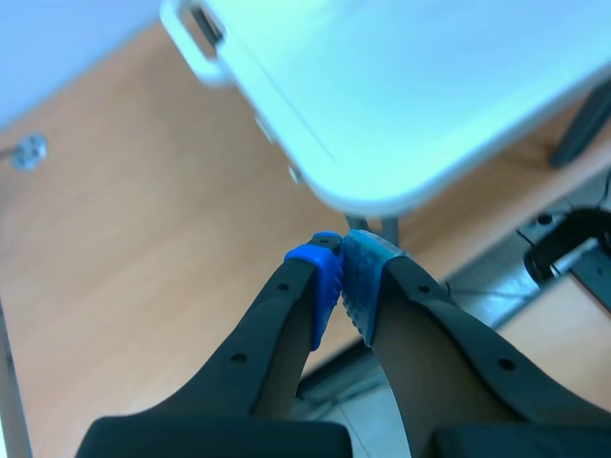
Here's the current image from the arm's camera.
Between point (242,340) and point (254,281), what's closest to the camera?
Answer: point (242,340)
Which is closer to the camera if you compare point (299,111) and point (284,162)?
Answer: point (299,111)
Can you tell if point (258,156) is closer to the camera than point (304,88)? Write 1 for yes and 0 for no.
Answer: 0
Can you estimate how far point (340,275) is from point (254,281)? Give it in centimetres. No need to be exact. Digits only.
Answer: 39
Depth reading at point (340,275)? Give it in centimetres. No need to be exact. Digits only.
Answer: 13
Distance from point (242,340) to point (299,111)? Give it in centimetres. No need to be exact. Digits only.
Answer: 24
